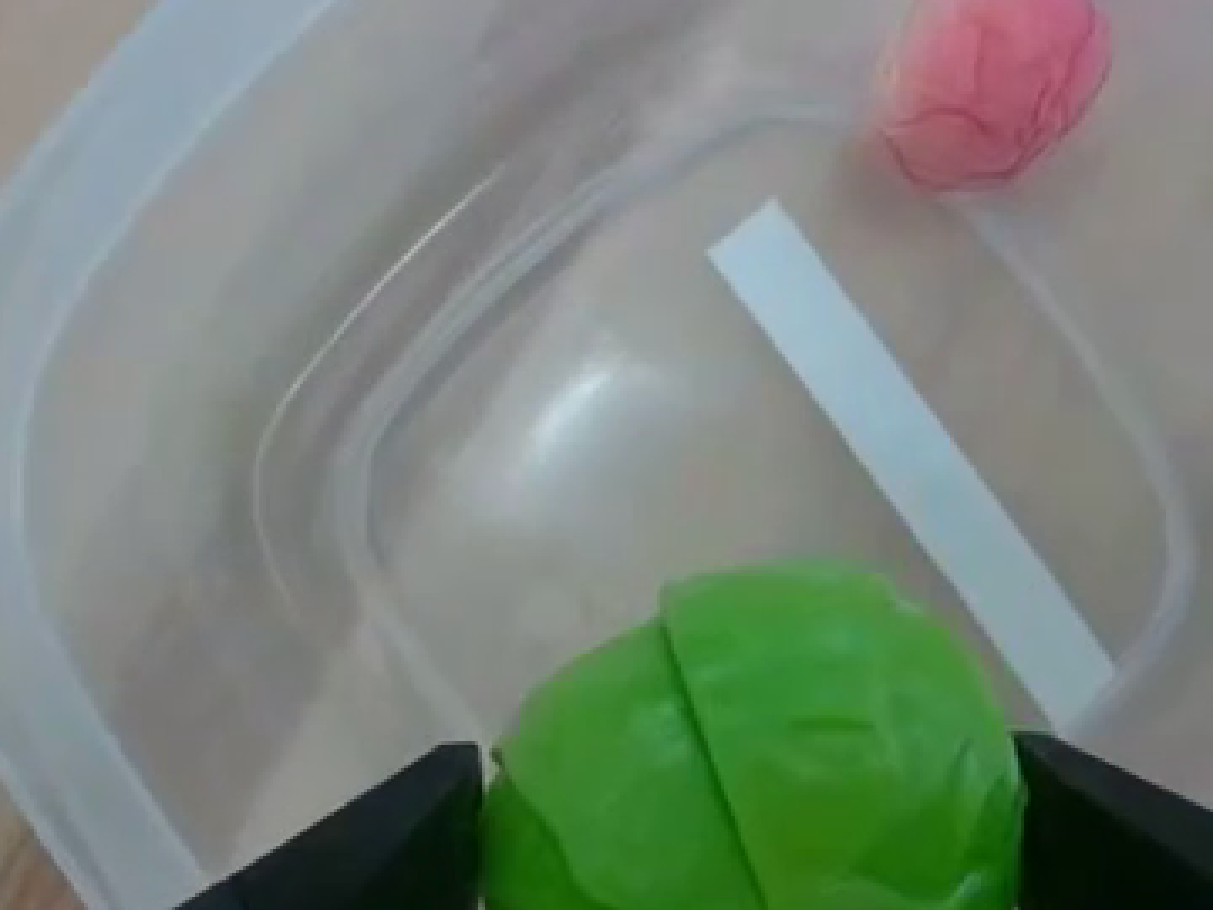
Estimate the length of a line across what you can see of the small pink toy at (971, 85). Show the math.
Physical span ≈ 2.8 cm
Opposite edges: (884, 85), (1103, 85)
Span in pixels = 1103 - 884 = 219 px
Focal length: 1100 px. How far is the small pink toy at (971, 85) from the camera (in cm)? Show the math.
Distance = focal length * physical span / span in pixels = 1100 * 2.8 / 219 = 14.1 cm
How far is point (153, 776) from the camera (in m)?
0.17
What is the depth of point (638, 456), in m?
0.16
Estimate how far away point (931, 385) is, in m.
0.16
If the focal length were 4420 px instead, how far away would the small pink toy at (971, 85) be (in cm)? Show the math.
Distance = focal length * physical span / span in pixels = 4420 * 2.8 / 219 = 56.5 cm
